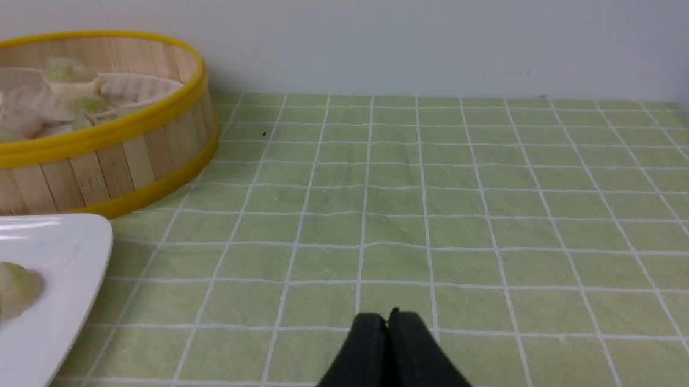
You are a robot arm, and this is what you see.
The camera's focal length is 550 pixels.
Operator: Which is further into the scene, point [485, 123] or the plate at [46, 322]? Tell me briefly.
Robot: Comparing the plate at [46, 322] and point [485, 123], the more distant object is point [485, 123].
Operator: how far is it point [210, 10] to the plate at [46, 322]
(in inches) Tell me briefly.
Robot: Measured in 3D, the distance from point [210, 10] to the plate at [46, 322] is 14.3 inches.
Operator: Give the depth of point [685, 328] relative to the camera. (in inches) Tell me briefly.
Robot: The estimated depth of point [685, 328] from the camera is 12.3 inches.
